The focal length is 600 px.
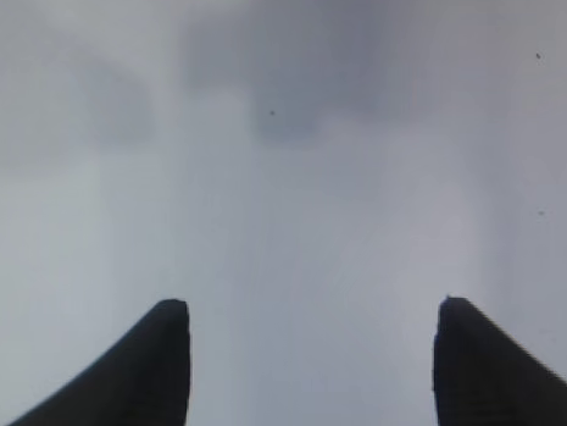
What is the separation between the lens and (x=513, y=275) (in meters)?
0.265

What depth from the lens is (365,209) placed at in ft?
0.807

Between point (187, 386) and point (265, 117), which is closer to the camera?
point (187, 386)

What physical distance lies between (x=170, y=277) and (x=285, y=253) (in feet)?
0.152

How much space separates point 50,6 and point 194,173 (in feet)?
0.251

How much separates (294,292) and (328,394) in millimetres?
49

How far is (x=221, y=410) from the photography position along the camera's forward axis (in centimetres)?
25.2

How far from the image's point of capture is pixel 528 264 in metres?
0.265

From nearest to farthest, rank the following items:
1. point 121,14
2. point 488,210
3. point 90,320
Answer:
1. point 121,14
2. point 90,320
3. point 488,210

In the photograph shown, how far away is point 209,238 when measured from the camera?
23.7 centimetres

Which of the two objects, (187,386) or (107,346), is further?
(107,346)

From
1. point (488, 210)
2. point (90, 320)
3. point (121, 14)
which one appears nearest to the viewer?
point (121, 14)

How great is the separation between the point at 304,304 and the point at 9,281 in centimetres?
11.2

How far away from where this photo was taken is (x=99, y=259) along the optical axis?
23.1cm

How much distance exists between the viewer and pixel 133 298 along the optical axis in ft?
0.774

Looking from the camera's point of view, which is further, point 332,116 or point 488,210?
point 488,210

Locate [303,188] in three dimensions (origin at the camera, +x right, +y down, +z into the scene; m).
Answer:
(0.008, -0.010, 0.239)

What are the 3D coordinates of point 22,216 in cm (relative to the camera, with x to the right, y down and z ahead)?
(-9.4, 0.1, 22.2)

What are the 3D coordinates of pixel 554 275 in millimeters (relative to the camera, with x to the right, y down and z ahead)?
(122, 28, 269)

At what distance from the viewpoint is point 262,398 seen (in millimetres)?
254

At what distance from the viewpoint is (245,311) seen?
24.5 centimetres

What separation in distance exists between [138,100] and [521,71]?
0.510 feet

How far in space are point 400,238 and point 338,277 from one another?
31mm
